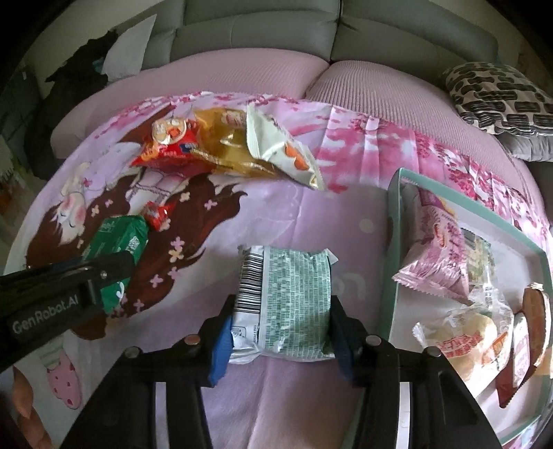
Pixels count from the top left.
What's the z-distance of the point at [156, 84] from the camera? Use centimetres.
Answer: Roughly 38.9 centimetres.
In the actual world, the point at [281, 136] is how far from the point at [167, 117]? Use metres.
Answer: Looks like 0.229 metres.
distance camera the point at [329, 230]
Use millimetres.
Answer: That's 156 millimetres.
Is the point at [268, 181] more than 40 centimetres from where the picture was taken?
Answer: no
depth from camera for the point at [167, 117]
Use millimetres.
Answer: It's about 245 millimetres away.
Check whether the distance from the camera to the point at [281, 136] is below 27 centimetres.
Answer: yes
